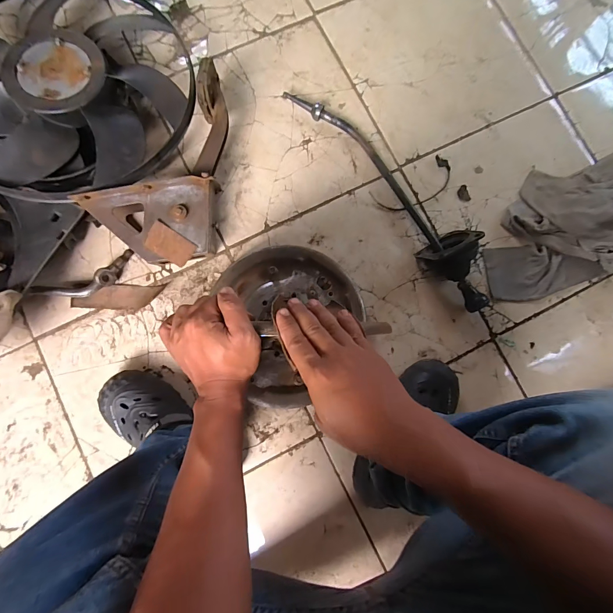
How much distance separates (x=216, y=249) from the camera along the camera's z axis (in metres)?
0.67

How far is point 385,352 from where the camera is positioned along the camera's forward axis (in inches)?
25.49

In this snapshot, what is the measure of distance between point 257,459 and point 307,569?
20.7 centimetres

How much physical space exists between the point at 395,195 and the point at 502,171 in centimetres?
23.8

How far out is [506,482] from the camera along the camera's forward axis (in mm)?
235

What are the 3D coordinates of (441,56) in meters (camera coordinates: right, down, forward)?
(0.288, -0.535, 0.717)

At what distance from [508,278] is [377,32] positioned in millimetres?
585

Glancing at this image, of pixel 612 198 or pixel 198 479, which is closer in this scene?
pixel 198 479

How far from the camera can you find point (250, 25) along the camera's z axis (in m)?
0.71

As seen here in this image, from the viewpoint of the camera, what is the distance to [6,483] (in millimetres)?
595

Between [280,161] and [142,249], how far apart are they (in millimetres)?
323

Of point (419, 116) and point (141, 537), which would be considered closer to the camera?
point (141, 537)

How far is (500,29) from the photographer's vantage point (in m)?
0.73

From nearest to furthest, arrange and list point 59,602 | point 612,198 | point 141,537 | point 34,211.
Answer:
point 59,602, point 141,537, point 34,211, point 612,198

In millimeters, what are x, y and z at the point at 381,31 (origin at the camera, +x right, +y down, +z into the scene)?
(160, -586, 712)

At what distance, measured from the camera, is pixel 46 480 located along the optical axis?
0.60 meters

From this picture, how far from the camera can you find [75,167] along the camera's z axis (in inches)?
23.94

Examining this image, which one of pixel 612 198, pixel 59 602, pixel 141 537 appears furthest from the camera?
pixel 612 198

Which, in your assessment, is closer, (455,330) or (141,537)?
(141,537)

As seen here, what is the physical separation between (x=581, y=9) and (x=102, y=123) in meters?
1.02

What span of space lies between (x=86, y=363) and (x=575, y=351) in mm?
949

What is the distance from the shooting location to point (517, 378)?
0.65 meters

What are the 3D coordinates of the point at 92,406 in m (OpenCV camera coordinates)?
(-0.396, 0.185, 0.621)
